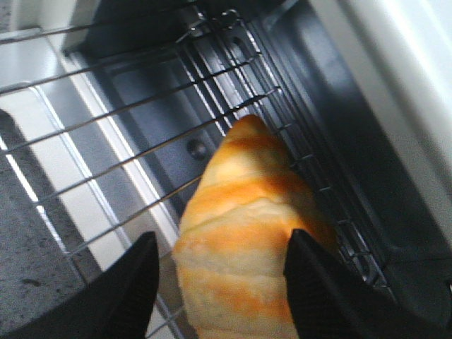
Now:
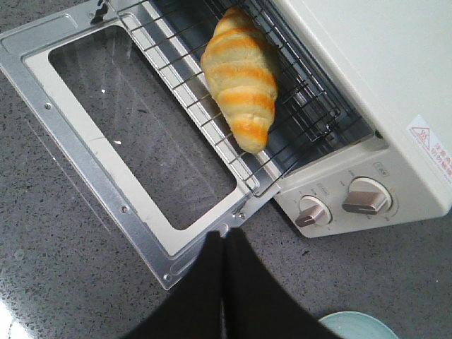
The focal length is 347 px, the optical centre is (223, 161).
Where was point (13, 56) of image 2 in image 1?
out of view
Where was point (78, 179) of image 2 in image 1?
out of view
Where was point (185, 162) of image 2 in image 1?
out of view
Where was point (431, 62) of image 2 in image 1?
out of view
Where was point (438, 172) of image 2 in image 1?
out of view
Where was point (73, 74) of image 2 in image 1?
out of view
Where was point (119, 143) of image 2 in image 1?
out of view
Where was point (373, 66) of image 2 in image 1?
out of view
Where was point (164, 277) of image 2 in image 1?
out of view
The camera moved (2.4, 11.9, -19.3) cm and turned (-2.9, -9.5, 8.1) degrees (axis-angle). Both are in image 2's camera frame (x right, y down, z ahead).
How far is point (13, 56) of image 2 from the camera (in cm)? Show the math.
In image 1: out of view, so can't triangulate
Depth ≈ 32.6 cm
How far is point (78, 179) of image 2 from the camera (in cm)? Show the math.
In image 1: out of view, so can't triangulate
Depth ≈ 35.1 cm
